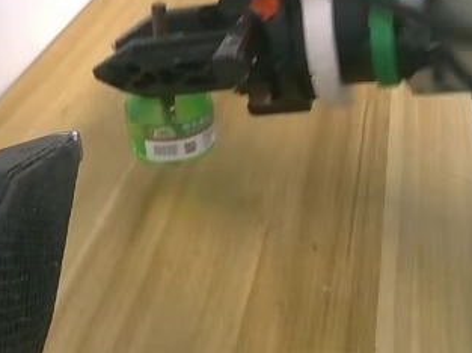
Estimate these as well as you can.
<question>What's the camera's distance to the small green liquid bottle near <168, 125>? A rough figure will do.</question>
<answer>27 centimetres.</answer>
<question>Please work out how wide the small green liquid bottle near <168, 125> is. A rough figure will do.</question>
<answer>It measures about 4 centimetres.</answer>
